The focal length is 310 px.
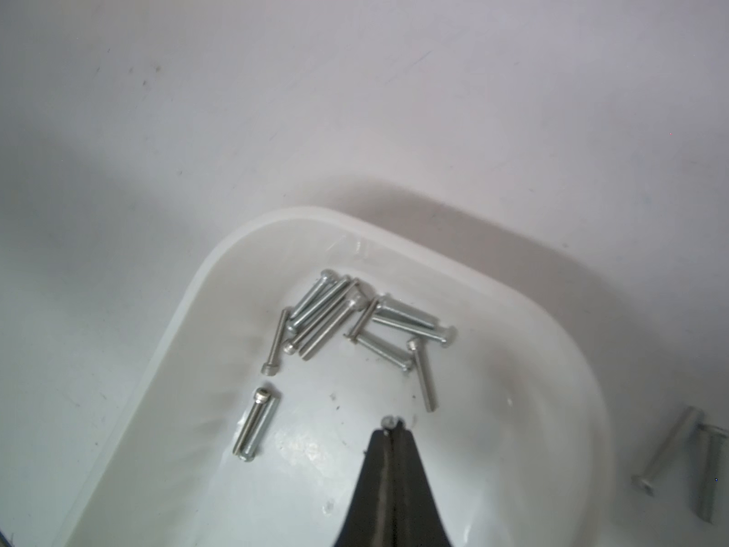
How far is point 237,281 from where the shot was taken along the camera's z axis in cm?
15.5

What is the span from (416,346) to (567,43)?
0.654 feet

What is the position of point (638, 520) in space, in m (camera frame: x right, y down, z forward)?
(0.123, 0.103, 0.130)

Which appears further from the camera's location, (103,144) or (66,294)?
(103,144)

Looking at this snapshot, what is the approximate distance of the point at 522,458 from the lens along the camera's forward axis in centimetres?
14.4

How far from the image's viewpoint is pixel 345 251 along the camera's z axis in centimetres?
18.8

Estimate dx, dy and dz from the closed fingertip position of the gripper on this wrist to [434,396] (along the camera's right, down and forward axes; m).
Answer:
(0.031, 0.010, 0.064)

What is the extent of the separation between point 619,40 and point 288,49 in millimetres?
223

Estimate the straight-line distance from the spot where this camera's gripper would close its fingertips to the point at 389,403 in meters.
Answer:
0.07

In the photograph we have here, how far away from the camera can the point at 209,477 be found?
0.590 ft

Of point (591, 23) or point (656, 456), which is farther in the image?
point (591, 23)

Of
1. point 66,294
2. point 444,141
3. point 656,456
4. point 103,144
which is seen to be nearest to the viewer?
point 656,456

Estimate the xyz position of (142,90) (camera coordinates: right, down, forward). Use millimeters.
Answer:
(-181, -140, 263)

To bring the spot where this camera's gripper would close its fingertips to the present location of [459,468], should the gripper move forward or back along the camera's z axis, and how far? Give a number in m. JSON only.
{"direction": "forward", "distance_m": 0.054}

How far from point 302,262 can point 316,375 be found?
63mm

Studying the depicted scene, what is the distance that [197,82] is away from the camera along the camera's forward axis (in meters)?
0.25

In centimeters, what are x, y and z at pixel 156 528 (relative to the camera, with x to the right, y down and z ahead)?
(-10.5, 12.2, 16.3)

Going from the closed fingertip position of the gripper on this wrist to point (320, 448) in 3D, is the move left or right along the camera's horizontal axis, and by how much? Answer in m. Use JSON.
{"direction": "left", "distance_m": 0.030}

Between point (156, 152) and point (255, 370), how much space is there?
0.18 meters

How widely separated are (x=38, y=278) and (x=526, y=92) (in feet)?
1.20

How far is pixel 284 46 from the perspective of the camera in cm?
23.8

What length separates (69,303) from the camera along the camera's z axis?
233 millimetres

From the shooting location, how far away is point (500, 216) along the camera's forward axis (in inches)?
6.72

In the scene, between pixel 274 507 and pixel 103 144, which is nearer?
pixel 274 507

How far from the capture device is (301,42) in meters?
0.23

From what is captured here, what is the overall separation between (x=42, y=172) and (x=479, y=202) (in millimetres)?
347

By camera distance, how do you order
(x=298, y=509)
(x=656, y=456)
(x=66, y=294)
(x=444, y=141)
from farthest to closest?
(x=66, y=294) → (x=444, y=141) → (x=298, y=509) → (x=656, y=456)
